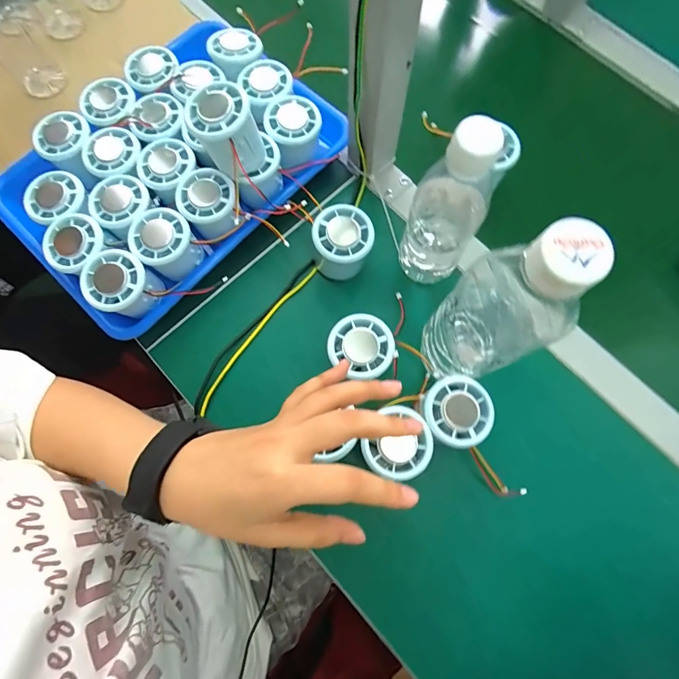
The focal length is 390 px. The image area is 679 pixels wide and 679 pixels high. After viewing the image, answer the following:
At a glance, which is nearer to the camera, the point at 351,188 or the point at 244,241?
the point at 244,241

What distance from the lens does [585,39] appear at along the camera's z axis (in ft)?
1.590

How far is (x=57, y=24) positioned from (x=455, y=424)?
666mm

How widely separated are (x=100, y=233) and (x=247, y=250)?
5.29 inches

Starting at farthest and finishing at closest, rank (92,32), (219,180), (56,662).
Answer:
(92,32) → (219,180) → (56,662)

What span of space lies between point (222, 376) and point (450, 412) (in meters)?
0.221

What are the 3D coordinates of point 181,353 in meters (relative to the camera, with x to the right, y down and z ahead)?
(-0.169, 0.015, 0.411)

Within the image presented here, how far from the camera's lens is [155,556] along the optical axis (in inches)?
12.56

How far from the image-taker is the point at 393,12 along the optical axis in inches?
10.30

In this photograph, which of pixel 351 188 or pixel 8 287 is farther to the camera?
pixel 8 287

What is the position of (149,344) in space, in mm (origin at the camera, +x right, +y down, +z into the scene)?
(-193, 5, 391)

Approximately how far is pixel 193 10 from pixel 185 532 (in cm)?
68.0

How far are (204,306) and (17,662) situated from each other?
0.292 metres

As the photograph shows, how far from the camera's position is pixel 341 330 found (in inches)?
13.21

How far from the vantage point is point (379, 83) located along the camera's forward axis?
319 millimetres

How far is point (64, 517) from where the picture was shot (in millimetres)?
250

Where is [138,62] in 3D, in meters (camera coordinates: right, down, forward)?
(-0.213, -0.293, 0.407)

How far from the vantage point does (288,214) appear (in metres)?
0.403

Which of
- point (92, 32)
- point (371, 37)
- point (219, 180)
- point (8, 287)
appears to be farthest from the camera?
point (8, 287)

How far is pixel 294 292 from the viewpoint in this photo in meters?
0.404

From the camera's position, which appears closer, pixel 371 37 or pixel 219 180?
pixel 371 37

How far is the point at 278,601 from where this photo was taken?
0.489m
